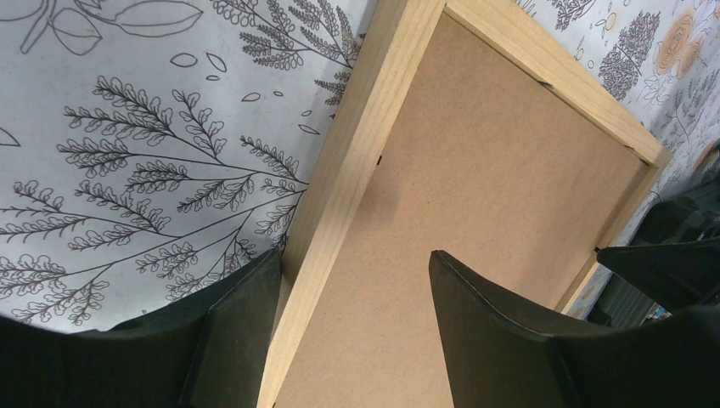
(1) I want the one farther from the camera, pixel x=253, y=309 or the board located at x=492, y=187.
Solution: The board located at x=492, y=187
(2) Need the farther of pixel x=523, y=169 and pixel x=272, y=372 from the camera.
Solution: Pixel x=523, y=169
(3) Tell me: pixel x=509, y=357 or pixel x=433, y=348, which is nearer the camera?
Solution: Pixel x=509, y=357
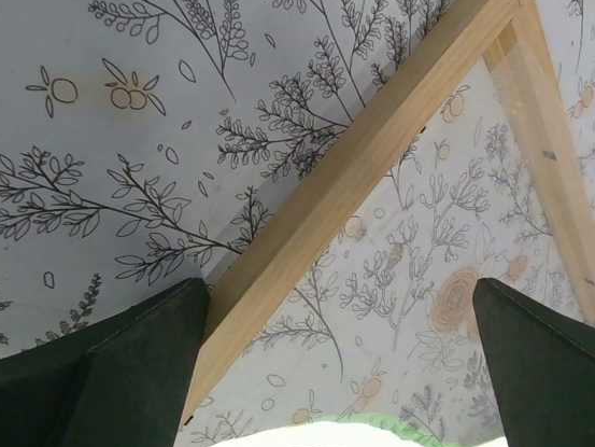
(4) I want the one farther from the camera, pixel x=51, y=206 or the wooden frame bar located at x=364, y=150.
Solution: The wooden frame bar located at x=364, y=150
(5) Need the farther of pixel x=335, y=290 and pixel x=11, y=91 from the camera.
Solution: Pixel x=335, y=290
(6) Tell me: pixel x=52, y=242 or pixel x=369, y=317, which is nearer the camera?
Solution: Pixel x=52, y=242
